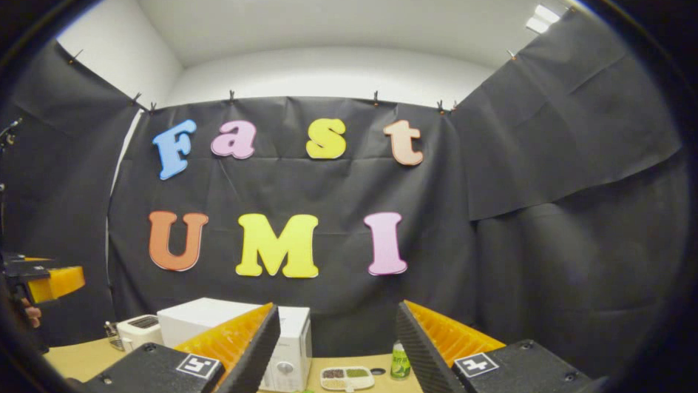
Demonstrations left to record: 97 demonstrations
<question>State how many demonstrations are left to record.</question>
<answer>There are 97 demonstrations left to record.</answer>
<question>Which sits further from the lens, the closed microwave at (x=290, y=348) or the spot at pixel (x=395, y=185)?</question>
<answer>The spot at pixel (x=395, y=185) is further.</answer>
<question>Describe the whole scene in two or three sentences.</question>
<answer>A wide-angle view shows a table in front of hanging black curtains, with large letters on the curtain spelling "Fast UMI". A white appliance, a small divided tray and a bottle are on the table. Two gripper fingers reach in from the bottom of the view, and part of another gripper held by a hand is at the left.</answer>
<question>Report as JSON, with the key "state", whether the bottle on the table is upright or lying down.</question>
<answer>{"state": "upright"}</answer>
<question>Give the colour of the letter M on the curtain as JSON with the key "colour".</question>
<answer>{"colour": "yellow"}</answer>
